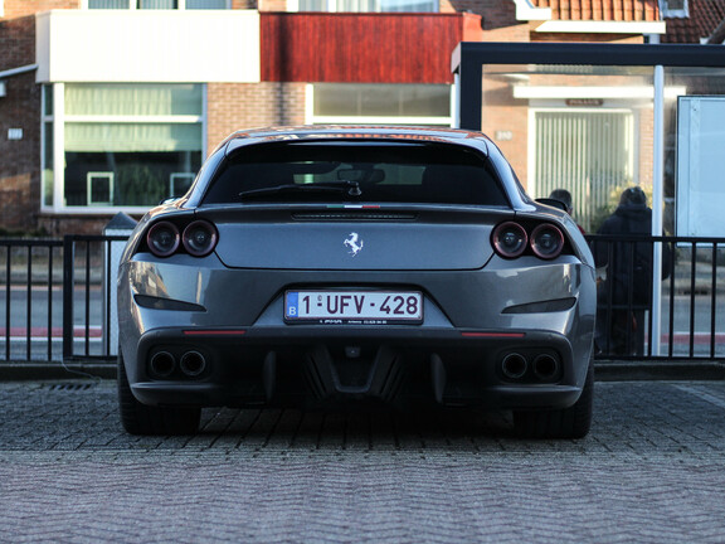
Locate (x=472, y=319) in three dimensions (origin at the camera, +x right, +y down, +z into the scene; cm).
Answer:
(48, 20, 603)

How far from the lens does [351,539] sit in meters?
4.49

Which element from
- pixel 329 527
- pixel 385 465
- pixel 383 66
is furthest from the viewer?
pixel 383 66

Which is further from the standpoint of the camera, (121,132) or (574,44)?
(121,132)

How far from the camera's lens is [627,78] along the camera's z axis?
11350 mm

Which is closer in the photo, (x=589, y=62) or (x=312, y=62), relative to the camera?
(x=589, y=62)

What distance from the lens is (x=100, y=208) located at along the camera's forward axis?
2648 centimetres

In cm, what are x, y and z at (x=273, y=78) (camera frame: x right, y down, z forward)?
(-166, -362, 2613)

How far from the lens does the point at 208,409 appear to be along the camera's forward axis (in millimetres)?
7976

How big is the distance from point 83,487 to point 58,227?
2157cm

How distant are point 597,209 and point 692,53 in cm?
154

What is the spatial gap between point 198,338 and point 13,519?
1.43m

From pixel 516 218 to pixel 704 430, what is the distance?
5.96 feet

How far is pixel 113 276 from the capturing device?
9741 millimetres

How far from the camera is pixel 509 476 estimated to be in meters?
5.67

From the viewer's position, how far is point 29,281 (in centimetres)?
1000

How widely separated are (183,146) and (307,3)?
11.8ft

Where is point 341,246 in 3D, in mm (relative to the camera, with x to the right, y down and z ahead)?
(-90, -112, 6046)

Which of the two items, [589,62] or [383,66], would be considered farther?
[383,66]

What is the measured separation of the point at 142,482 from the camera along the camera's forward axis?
18.1ft

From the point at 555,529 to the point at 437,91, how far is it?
21.9 meters

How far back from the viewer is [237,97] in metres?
26.1

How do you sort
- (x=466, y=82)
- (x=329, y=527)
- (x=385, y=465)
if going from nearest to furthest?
(x=329, y=527) < (x=385, y=465) < (x=466, y=82)
